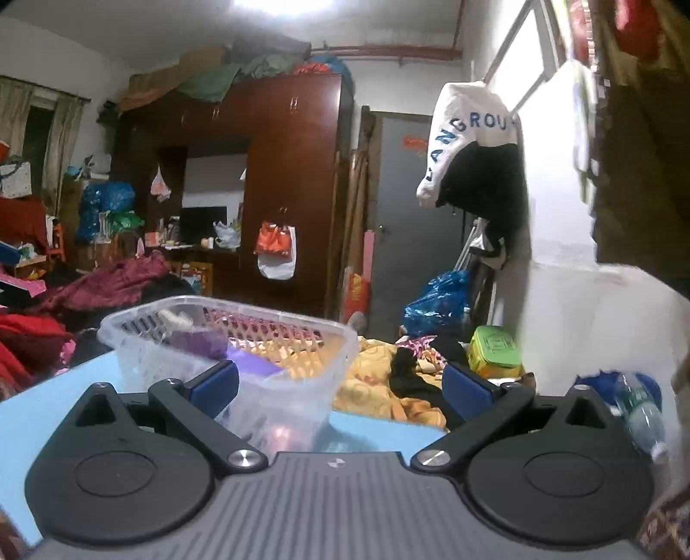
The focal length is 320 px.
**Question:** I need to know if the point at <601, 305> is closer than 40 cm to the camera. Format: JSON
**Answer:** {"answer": false}

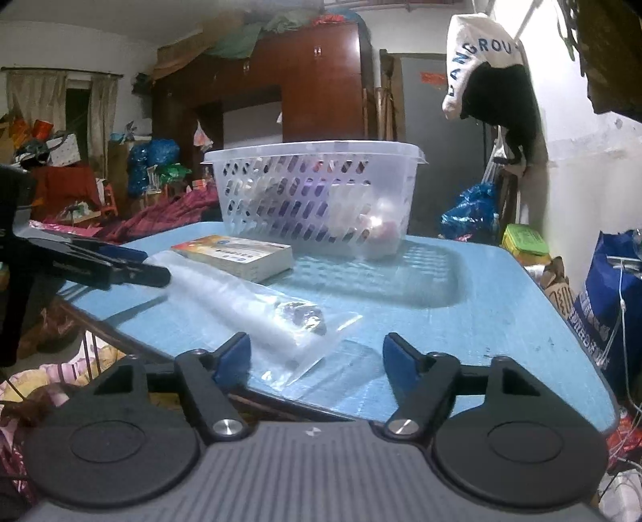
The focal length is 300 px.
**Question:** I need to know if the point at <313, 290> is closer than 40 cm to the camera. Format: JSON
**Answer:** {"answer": true}

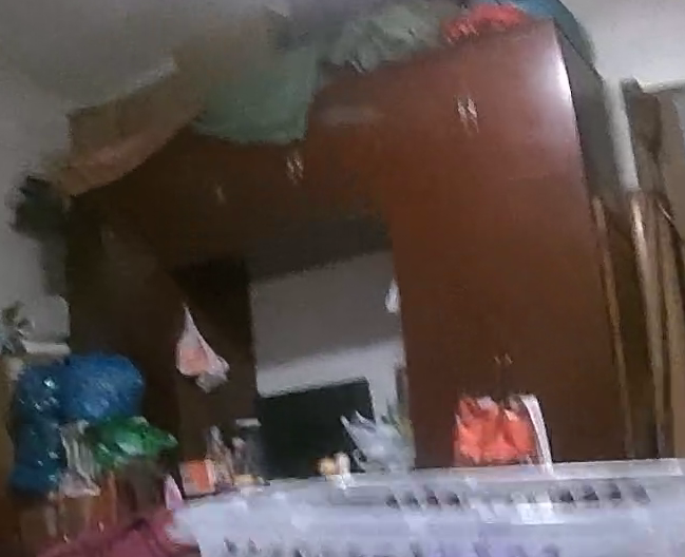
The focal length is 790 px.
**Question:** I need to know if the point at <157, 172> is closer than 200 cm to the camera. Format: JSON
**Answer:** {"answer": false}

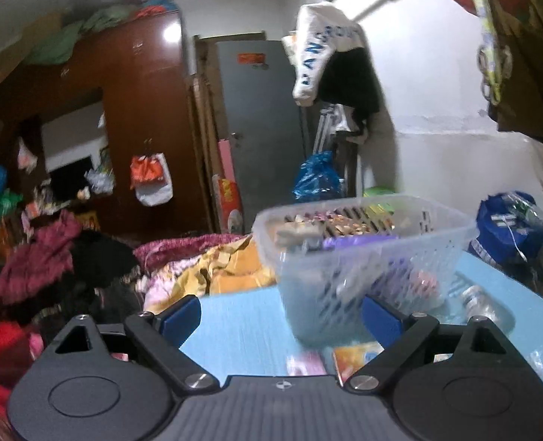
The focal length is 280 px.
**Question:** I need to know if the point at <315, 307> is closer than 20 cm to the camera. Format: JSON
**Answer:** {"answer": false}

